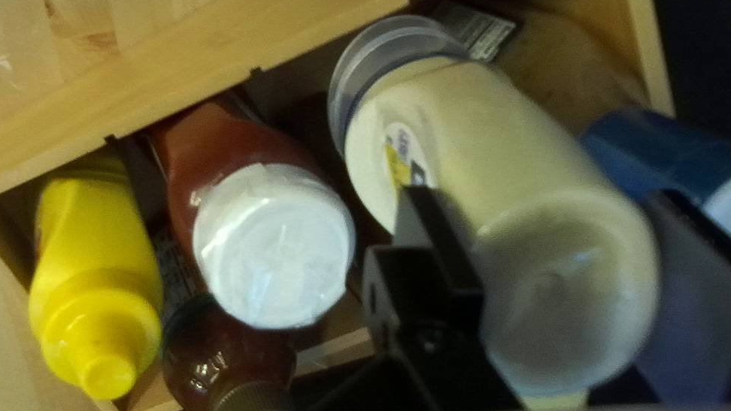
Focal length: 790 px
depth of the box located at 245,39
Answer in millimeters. About 309 millimeters.
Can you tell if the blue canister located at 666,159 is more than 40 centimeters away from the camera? no
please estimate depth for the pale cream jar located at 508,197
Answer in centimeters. Looks like 15.2 centimeters.
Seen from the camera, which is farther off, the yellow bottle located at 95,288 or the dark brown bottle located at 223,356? the dark brown bottle
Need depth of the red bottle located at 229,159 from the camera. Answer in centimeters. 26.4 centimeters from the camera.
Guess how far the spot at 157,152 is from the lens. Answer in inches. Approximately 11.4 inches.
